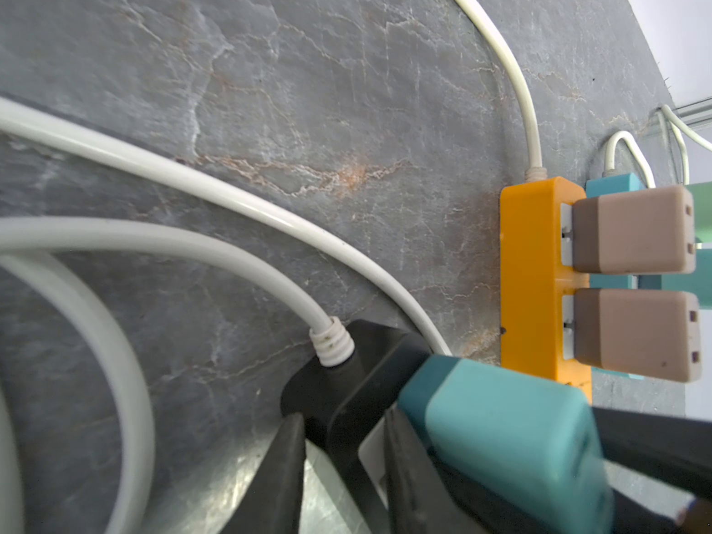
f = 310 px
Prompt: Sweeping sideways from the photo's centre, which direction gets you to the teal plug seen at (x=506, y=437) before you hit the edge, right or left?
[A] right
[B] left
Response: [A]

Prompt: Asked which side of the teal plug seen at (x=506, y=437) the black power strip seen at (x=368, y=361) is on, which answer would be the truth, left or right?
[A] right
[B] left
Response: [B]

